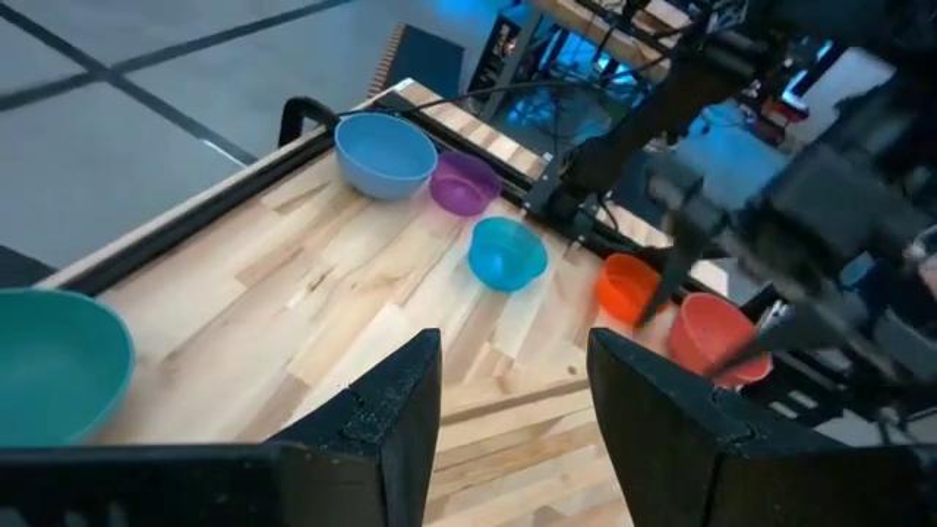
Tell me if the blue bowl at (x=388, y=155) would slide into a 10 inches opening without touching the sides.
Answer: yep
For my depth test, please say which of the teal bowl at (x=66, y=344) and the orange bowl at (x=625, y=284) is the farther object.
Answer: the orange bowl
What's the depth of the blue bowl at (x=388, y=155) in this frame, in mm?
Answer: 766 millimetres
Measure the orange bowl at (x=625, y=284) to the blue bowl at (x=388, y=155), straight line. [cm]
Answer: 44.8 centimetres
